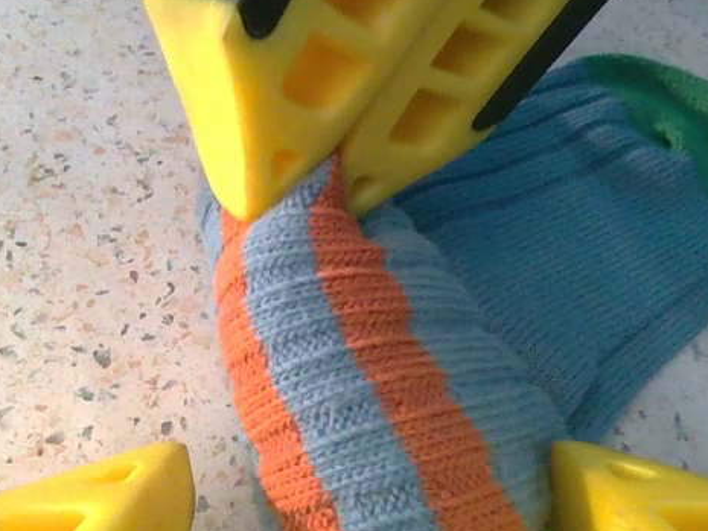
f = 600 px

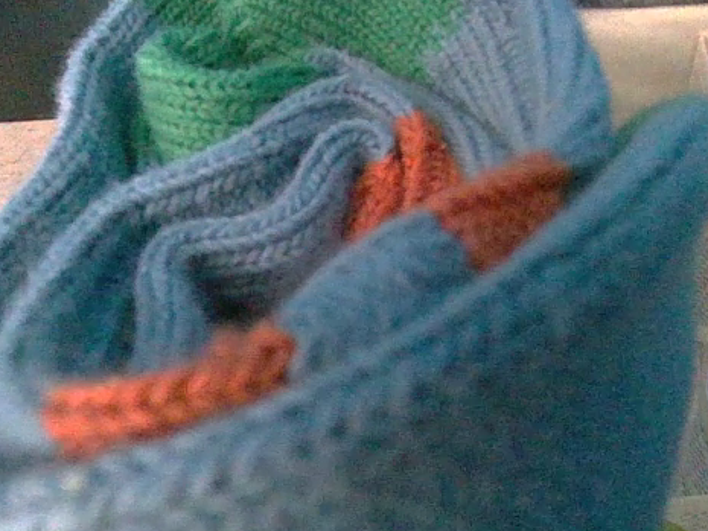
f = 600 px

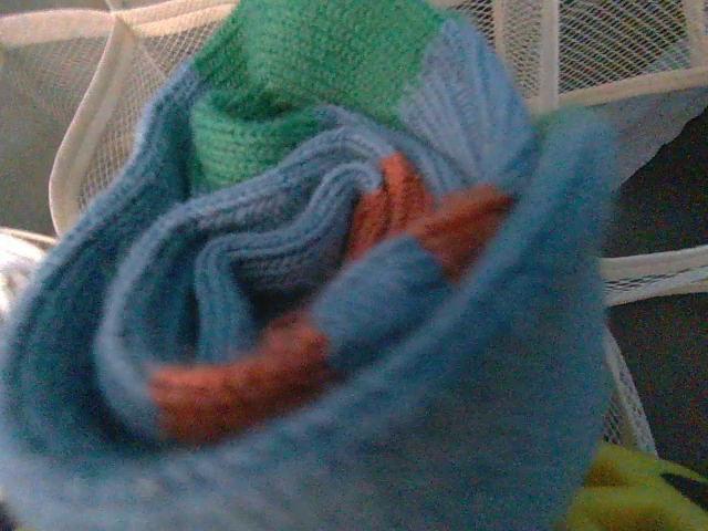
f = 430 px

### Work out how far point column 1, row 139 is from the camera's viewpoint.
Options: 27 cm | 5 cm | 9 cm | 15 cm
15 cm

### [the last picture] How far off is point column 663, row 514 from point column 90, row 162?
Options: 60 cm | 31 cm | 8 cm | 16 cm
16 cm

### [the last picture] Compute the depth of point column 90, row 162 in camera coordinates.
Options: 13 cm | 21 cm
13 cm

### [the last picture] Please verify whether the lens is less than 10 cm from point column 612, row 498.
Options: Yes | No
Yes

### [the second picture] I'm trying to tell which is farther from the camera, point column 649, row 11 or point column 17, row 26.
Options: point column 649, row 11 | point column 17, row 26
point column 17, row 26

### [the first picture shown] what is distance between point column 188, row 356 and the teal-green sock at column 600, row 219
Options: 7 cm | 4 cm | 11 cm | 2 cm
11 cm

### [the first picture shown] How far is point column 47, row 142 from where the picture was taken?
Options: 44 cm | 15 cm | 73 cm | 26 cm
15 cm

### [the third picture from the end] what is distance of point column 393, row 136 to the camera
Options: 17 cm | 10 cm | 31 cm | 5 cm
10 cm

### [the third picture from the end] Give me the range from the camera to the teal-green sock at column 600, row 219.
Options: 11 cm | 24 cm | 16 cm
16 cm

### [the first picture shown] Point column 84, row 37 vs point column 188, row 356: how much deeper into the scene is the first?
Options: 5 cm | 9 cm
5 cm

